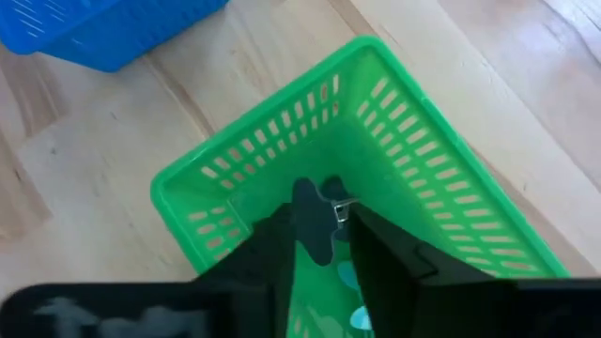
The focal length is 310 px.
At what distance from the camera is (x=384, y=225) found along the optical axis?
8.5cm

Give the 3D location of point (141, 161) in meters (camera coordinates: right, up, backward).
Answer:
(-0.093, 0.003, -0.179)

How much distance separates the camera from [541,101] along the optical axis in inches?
7.20

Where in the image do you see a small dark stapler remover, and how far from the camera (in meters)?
(309, 218), 0.128 meters

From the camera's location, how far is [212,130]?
0.18 metres

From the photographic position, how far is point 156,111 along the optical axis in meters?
0.18

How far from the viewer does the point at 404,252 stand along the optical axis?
69mm

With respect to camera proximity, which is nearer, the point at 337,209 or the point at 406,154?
the point at 337,209

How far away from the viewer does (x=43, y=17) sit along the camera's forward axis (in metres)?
0.15

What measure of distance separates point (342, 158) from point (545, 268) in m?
0.10

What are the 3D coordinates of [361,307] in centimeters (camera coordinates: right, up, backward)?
(3.3, -7.5, -16.5)

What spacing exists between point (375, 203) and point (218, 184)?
0.09m

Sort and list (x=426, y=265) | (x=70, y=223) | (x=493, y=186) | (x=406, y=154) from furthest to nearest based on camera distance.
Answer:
1. (x=70, y=223)
2. (x=406, y=154)
3. (x=493, y=186)
4. (x=426, y=265)

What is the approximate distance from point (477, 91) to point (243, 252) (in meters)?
0.18

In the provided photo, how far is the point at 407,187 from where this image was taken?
169 mm

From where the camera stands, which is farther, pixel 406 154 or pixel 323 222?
pixel 406 154

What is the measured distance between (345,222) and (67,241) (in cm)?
15.9

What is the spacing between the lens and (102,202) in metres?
0.18
